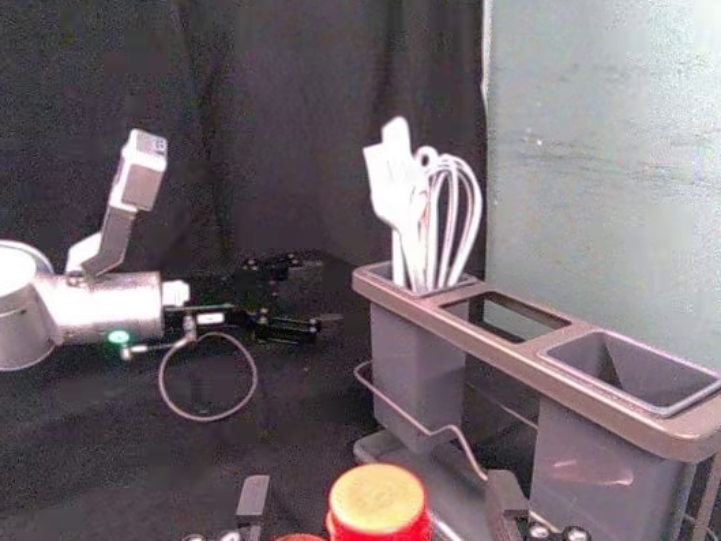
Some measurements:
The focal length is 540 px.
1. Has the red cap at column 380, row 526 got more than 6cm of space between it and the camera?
Yes
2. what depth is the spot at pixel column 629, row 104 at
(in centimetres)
Around 77.4cm.
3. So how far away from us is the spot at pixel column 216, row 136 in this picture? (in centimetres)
That's 86.6cm.
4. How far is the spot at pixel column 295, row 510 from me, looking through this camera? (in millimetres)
The camera is 382mm from the spot at pixel column 295, row 510.
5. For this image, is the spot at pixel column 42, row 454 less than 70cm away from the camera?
Yes
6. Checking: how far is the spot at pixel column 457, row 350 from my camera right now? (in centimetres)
I'd say 36.3cm.
